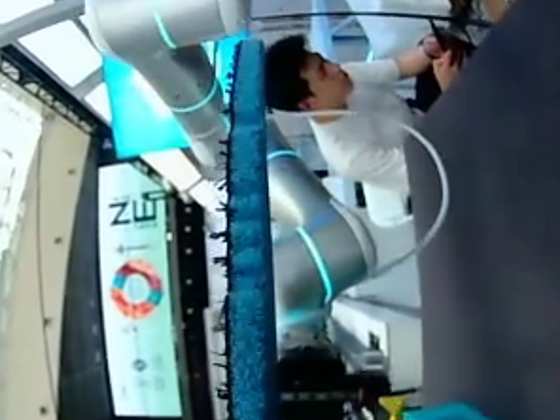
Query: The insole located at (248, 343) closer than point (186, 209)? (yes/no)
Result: yes
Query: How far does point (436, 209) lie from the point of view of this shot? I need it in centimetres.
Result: I'd estimate 87.8 centimetres.
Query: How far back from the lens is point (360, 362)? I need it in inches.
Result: About 99.9 inches from the camera.
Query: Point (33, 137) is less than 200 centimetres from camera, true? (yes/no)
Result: no
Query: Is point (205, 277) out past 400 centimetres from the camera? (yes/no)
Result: yes
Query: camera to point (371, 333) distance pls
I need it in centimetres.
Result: The depth is 291.7 centimetres.
